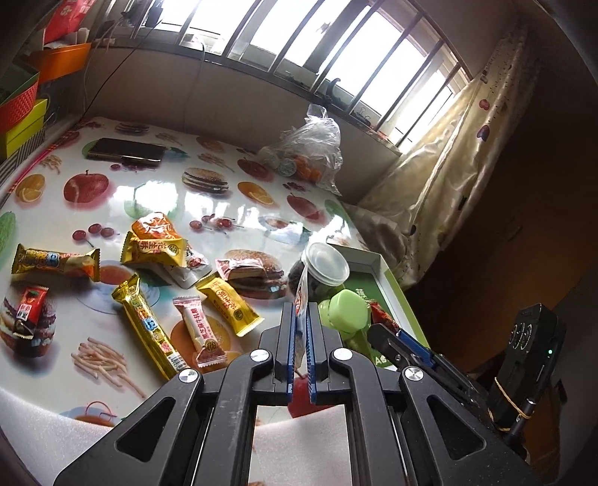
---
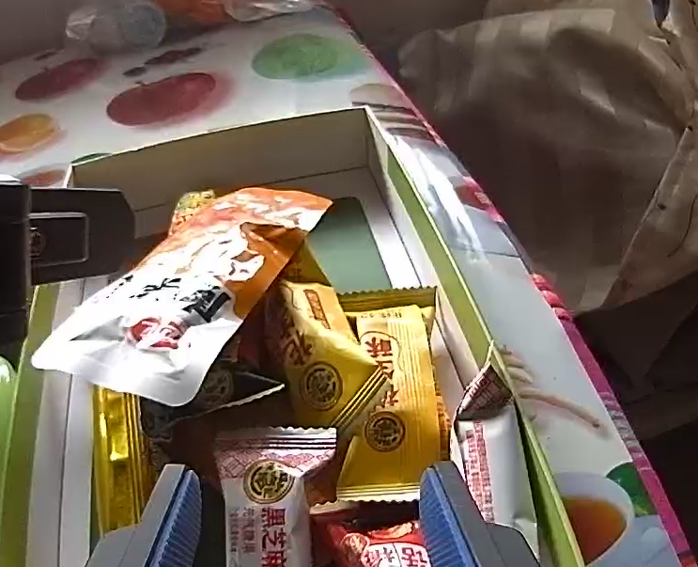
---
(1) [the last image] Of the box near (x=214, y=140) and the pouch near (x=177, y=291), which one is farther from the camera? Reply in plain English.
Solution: I'd go with the box.
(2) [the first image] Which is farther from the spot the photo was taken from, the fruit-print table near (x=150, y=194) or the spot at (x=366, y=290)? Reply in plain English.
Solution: The spot at (x=366, y=290), it's more distant.
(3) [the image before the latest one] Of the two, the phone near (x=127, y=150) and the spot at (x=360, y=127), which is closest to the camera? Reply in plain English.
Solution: Pretty sure it's the phone near (x=127, y=150).
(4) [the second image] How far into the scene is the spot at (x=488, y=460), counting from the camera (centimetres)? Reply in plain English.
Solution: 14 centimetres.
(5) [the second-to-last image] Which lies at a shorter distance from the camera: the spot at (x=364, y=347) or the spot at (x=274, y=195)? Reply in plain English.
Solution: The spot at (x=364, y=347) is closest.
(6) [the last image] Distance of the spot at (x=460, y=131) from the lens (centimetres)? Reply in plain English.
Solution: Maybe 60 centimetres.
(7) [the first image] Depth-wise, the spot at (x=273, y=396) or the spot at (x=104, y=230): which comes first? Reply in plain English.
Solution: The spot at (x=273, y=396), by the look of it.
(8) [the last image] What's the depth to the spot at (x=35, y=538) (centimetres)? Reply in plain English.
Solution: Roughly 14 centimetres from the viewpoint.
